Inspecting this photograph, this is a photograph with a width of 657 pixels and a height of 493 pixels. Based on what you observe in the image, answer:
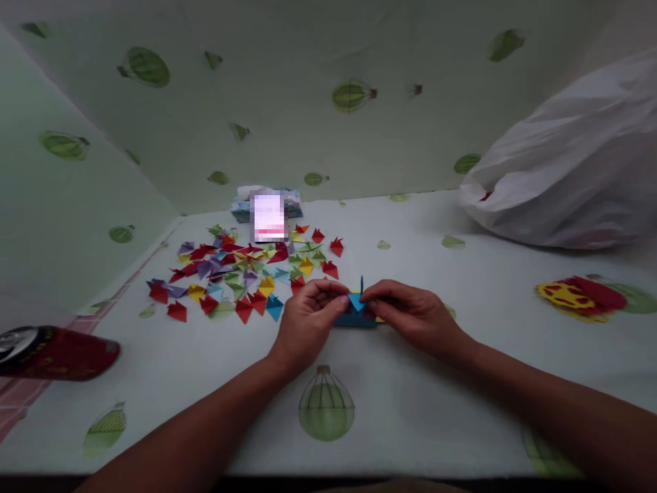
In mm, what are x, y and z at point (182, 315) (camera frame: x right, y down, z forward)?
(-249, 156, 345)

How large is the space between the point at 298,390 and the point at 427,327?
0.609 feet

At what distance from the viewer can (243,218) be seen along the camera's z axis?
55.7cm

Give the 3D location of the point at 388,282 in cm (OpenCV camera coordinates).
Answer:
(6.4, 5.3, 23.3)

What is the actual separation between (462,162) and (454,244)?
0.983ft

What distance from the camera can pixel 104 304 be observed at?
0.383 metres

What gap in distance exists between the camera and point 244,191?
21.00 inches

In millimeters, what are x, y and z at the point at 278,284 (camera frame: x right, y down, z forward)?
(-93, 92, 385)

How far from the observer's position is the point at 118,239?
1.495 ft

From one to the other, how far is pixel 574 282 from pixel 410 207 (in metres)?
0.348

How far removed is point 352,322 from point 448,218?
1.345ft

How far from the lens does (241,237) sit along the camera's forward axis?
1.704ft

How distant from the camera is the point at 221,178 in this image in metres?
0.542

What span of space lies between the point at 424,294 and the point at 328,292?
4.40 inches

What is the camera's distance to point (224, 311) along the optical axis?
1.136ft

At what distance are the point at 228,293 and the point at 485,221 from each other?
526 mm

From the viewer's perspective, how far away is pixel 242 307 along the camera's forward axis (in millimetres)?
346

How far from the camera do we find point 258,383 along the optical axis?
198 mm
